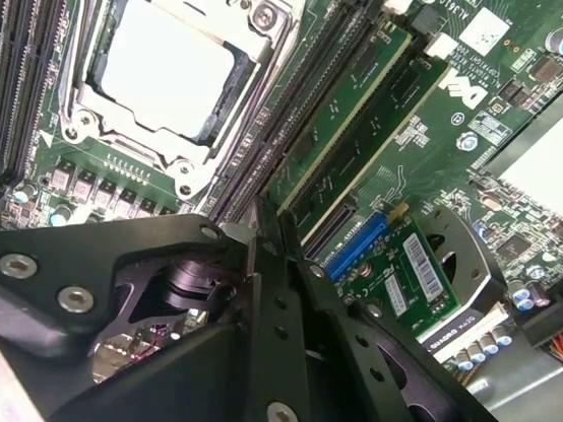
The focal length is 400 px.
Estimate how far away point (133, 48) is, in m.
0.15
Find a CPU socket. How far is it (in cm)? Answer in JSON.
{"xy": [175, 76], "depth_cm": 15.4}
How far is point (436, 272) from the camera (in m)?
0.14
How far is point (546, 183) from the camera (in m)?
0.16
